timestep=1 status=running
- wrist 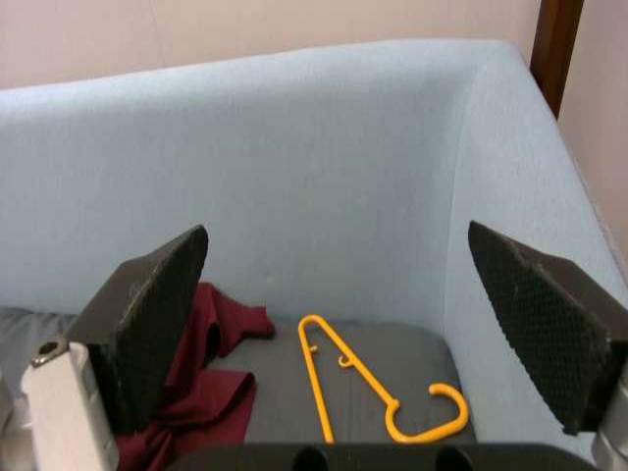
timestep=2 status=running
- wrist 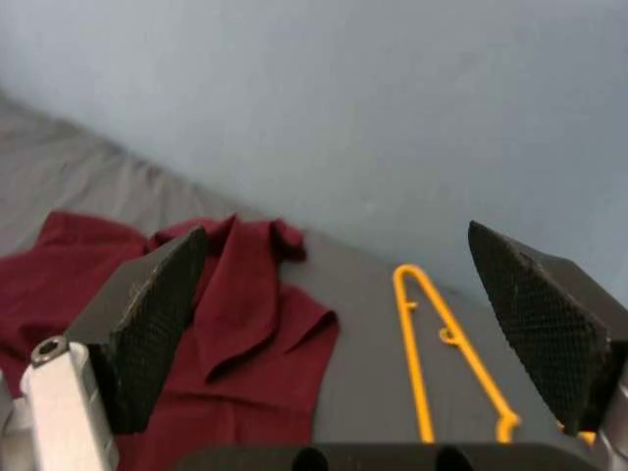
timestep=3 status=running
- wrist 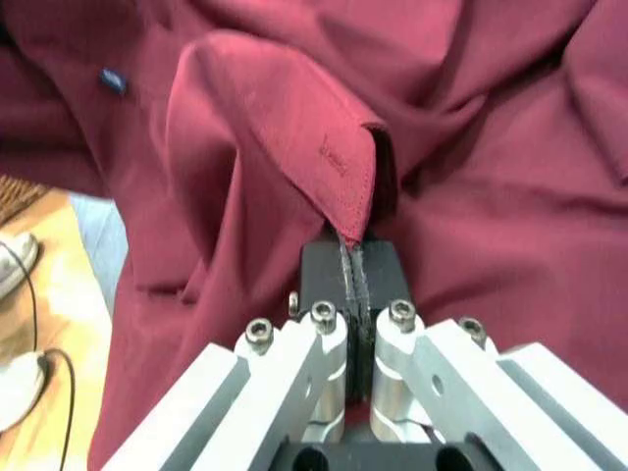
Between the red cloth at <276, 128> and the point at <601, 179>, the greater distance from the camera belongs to the point at <601, 179>.
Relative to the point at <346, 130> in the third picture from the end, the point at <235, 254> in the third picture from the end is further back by 100 millimetres.
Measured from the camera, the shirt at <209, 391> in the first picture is 465 millimetres away.
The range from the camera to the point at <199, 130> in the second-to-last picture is 563 millimetres.
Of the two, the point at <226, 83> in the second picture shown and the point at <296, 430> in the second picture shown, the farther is the point at <226, 83> in the second picture shown.
